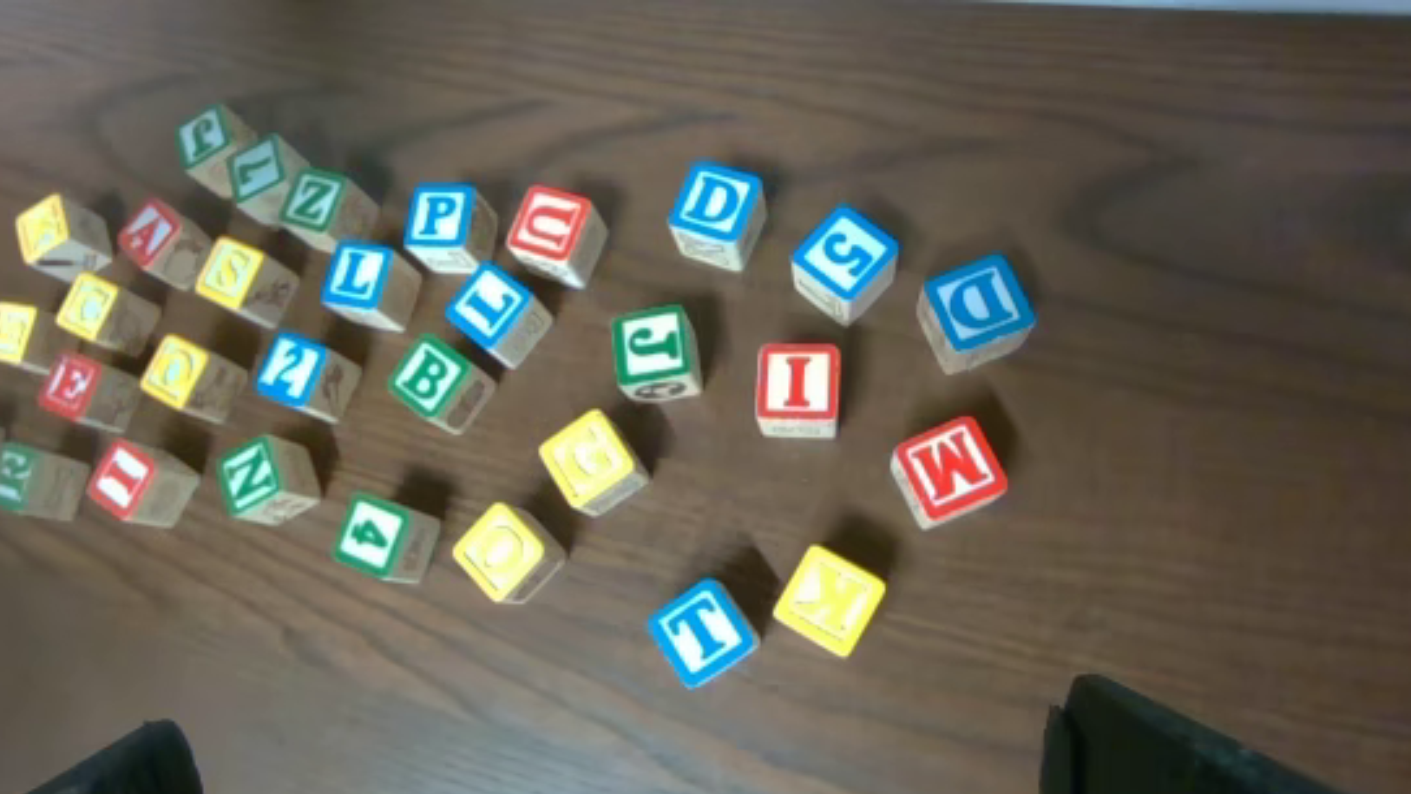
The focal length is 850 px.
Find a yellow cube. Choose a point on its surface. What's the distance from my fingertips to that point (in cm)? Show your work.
Where the fingertips would meet: at (601, 774), depth: about 9.5 cm
Yellow cube: at (597, 469), depth: about 33.4 cm
Ahead = object depth - fingertip depth = 33.4 - 9.5 = 23.9 cm
Right of the fingertips: about -0.2 cm
Down from the fingertips: about -3.3 cm
Straight-line distance = sqrt(ahead^2 + right^2 + down^2) = sqrt(23.9^2 + (-0.2)^2 + (-3.3)^2) = 24.1 cm
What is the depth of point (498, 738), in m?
0.355
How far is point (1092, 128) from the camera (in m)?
0.337
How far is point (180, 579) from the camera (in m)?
0.412
